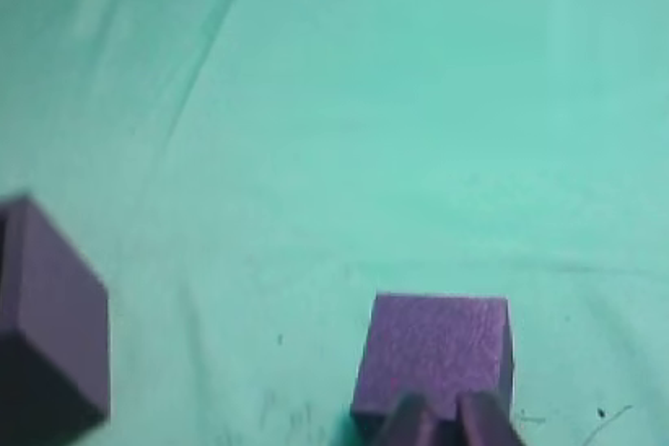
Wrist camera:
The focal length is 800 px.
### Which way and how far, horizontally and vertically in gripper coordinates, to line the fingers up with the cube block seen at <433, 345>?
Right by 1 mm, then down by 104 mm

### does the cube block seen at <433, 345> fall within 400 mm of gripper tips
Yes

